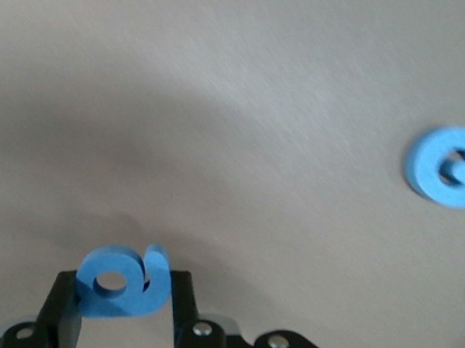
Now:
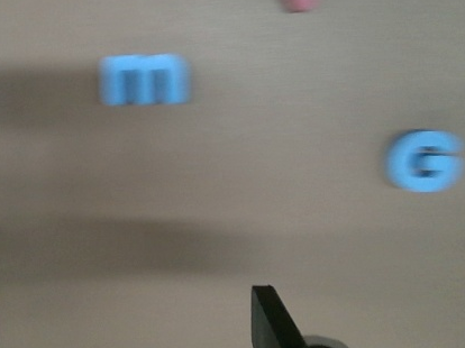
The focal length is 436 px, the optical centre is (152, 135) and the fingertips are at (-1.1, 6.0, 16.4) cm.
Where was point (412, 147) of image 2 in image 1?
[446, 145]
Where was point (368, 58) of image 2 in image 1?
[435, 22]
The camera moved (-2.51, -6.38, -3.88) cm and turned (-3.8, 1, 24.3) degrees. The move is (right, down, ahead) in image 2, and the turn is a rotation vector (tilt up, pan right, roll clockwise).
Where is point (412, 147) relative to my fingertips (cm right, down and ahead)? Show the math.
In image 1: (446, 145)
Lens distortion: small
Without the rotation = (446, 145) rotated by (3.8, -1, -24.3) degrees = (410, -3)
Parallax in y = -3 - 147 = -150 px
Pixels from centre = -3 - 135 = -138 px
Depth = (focal length · move down - pixels from centre · move ahead) / parallax = (436 · (-6.38) - (-138) · (-3.88)) / (-150) = (-2781.68 - 535.44) / (-150) = -3317.12 / (-150) = 22.1 cm
Right of the camera = (x - centre x) · depth / focal length = (412 - 152) · 22.1 / 436 = 13.2 cm
Down from the camera = (y - centre y) · depth / focal length = (147 - 135) · 22.1 / 436 = 0.6 cm
Offset = (right, down, depth) - fingertips = (13.2, 0.6, 22.1) - (-1.1, 6.0, 16.4) = (14.3, -5.4, 5.7) cm
Would the fingertips close on that exact spot? no
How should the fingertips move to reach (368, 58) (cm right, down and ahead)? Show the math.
In image 1: (435, 22)
Lens distortion: small
Without the rotation = (435, 22) rotated by (3.8, -1, -24.3) degrees = (354, -115)
Parallax in y = -115 - 58 = -173 px
Pixels from centre = -115 - 135 = -250 px
Depth = (focal length · move down - pixels from centre · move ahead) / parallax = (436 · (-6.38) - (-250) · (-3.88)) / (-173) = (-2781.68 - 970) / (-173) = -3751.68 / (-173) = 21.7 cm
Right of the camera = (x - centre x) · depth / focal length = (368 - 152) · 21.7 / 436 = 10.8 cm
Down from the camera = (y - centre y) · depth / focal length = (58 - 135) · 21.7 / 436 = -3.8 cm
Offset = (right, down, depth) - fingertips = (10.8, -3.8, 21.7) - (-1.1, 6.0, 16.4) = (11.9, -9.8, 5.3) cm
Would the fingertips close on that exact spot? no
